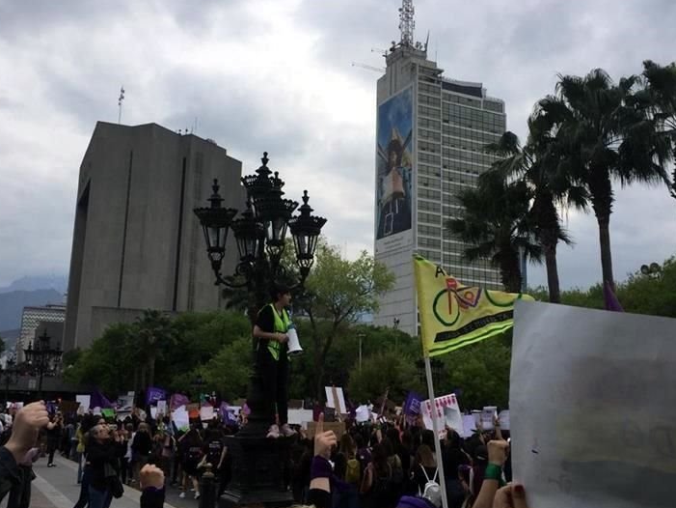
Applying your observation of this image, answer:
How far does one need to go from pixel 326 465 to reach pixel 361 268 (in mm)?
42500

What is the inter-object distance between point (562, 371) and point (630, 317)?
26 centimetres

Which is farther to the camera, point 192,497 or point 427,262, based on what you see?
point 192,497

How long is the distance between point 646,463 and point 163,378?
219 feet

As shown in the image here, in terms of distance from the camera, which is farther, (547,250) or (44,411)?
(547,250)

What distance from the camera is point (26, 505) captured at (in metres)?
9.03

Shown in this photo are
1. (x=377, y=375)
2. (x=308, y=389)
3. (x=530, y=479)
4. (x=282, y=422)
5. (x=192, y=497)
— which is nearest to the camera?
(x=530, y=479)

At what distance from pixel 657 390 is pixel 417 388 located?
124ft

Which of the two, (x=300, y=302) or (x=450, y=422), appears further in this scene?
(x=300, y=302)

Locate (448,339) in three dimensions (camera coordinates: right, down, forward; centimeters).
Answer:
(91, 70, 571)

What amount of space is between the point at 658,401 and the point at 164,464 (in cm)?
1799

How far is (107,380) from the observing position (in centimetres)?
6966

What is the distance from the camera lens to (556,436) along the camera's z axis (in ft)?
6.27

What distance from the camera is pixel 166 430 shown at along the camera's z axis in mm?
20333

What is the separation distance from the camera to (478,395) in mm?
35353

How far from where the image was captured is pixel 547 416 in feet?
6.40

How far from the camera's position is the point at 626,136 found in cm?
2022

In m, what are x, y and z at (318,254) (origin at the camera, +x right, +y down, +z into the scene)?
(-1.35, 0.04, 48.51)

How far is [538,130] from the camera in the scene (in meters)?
22.7

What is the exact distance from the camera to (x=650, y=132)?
1986 centimetres

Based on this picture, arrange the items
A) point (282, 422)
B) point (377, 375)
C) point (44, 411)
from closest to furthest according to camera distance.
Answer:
1. point (44, 411)
2. point (282, 422)
3. point (377, 375)

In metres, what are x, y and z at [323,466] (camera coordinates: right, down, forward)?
(-0.09, 1.32, 4.29)

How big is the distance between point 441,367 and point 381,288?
18.8 meters
